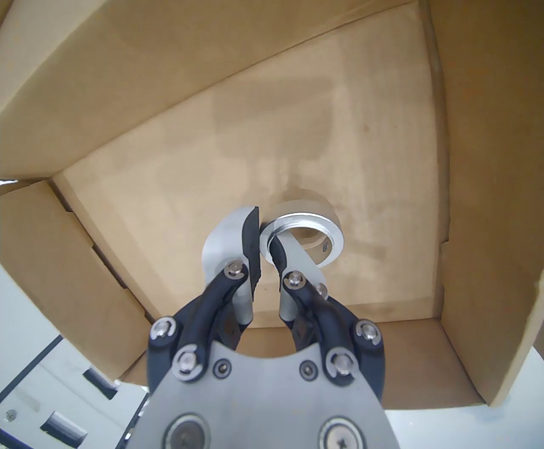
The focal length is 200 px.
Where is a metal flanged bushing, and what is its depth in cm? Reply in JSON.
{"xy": [314, 223], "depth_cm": 11.6}
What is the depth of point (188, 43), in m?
0.080
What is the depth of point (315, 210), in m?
0.116
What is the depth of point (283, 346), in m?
0.180
